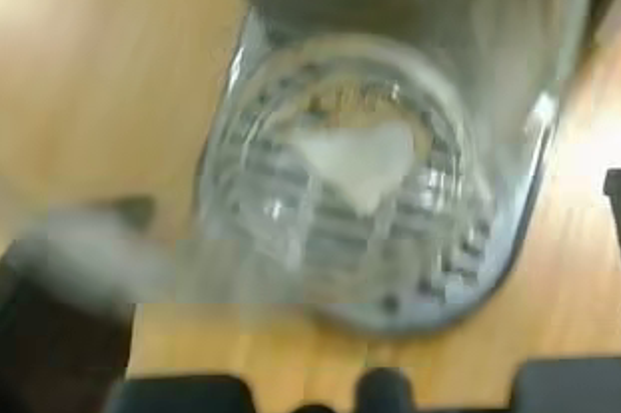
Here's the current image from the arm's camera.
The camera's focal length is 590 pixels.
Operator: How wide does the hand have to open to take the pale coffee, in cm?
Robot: 2.4cm
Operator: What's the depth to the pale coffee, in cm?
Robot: 14.3cm
